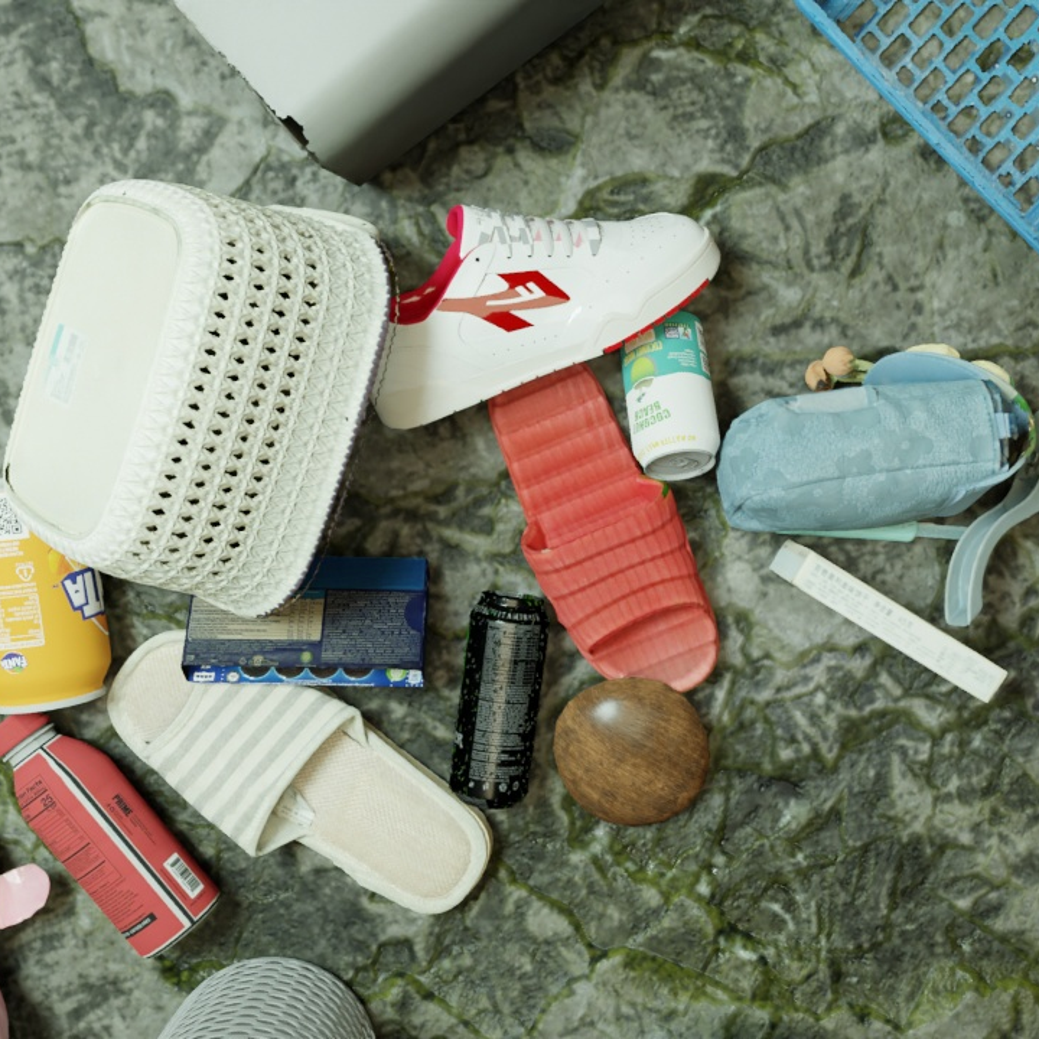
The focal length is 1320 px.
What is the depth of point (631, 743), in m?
0.858
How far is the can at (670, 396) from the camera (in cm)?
83.7
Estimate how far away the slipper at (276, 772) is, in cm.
86.4
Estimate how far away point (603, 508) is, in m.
0.828
